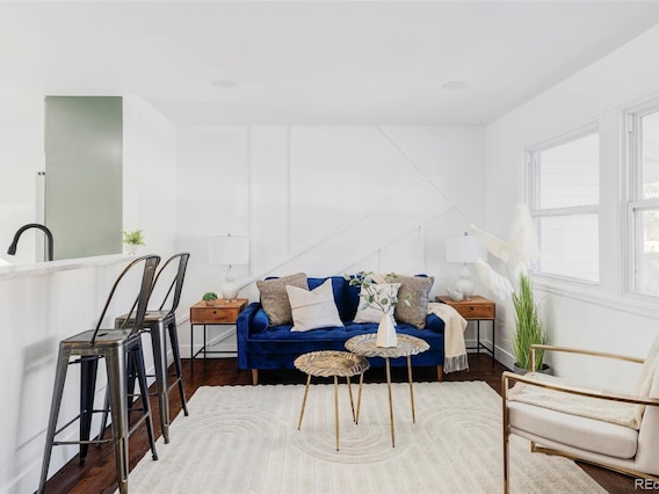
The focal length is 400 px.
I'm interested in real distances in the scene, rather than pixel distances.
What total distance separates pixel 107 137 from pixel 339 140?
2337mm

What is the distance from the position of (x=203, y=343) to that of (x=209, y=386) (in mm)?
1047

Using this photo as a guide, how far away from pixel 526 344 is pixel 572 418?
155 cm

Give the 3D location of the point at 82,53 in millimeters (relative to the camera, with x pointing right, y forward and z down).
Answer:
(-1662, 2746, -1305)

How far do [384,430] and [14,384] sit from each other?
2135mm

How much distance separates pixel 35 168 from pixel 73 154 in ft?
4.07

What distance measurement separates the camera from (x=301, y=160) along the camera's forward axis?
4611 millimetres

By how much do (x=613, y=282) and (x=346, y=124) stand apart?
3021mm

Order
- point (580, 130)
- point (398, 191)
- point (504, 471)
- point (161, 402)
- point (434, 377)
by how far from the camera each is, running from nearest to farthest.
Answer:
1. point (504, 471)
2. point (161, 402)
3. point (580, 130)
4. point (434, 377)
5. point (398, 191)

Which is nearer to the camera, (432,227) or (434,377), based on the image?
(434,377)

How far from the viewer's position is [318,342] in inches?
143

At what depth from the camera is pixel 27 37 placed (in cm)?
253

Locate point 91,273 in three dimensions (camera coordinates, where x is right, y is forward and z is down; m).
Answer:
(-1.60, 2.73, 0.17)

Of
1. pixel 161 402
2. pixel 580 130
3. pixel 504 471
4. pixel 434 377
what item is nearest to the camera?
pixel 504 471

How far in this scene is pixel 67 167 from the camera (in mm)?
3617

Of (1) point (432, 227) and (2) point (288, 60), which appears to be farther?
(1) point (432, 227)

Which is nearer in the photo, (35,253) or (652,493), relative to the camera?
(652,493)

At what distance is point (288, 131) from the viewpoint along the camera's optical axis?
4.60 metres

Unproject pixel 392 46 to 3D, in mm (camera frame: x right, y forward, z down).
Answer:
(415, 2606, -1307)

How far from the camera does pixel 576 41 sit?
2514mm

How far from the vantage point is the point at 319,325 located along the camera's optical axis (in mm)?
3771

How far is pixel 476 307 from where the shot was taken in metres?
4.02

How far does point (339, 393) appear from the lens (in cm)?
333
